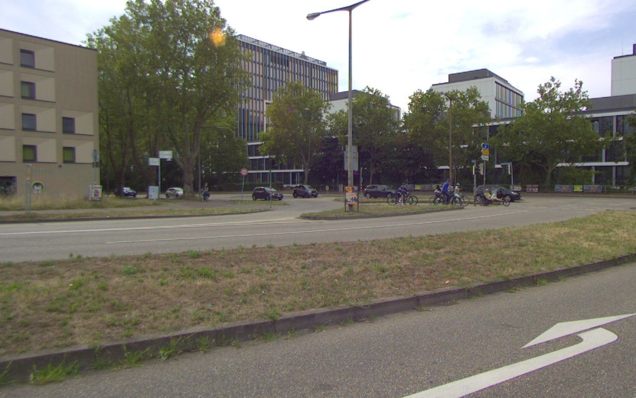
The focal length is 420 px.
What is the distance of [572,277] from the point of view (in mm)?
7340

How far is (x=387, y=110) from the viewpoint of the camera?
185 feet

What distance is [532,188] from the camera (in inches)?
1861

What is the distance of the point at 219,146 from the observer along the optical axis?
260 ft

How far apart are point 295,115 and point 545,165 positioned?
38.6 m

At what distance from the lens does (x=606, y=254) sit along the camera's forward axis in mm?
8769

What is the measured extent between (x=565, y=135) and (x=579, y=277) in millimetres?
44018

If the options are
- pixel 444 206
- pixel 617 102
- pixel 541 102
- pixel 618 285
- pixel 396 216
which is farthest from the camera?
pixel 617 102

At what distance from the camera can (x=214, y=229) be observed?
1364cm

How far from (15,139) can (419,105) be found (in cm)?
4316

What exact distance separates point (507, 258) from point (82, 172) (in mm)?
45691

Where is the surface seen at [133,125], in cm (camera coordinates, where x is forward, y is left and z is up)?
(5344, 2213, 855)

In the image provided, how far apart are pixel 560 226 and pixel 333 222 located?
7.87 metres

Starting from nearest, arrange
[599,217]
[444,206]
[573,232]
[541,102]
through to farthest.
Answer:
[573,232] → [599,217] → [444,206] → [541,102]

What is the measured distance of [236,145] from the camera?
80250 mm

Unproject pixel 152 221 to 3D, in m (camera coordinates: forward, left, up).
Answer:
(17.04, 6.30, -0.83)

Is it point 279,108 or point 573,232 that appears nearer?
point 573,232

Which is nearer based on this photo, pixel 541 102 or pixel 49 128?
pixel 49 128

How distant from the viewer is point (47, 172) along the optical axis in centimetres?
4249

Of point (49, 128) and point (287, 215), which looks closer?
point (287, 215)

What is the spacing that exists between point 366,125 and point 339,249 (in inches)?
2064

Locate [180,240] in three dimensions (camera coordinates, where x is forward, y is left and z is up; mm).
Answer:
(10548, 3263, -951)

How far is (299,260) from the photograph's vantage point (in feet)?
23.2
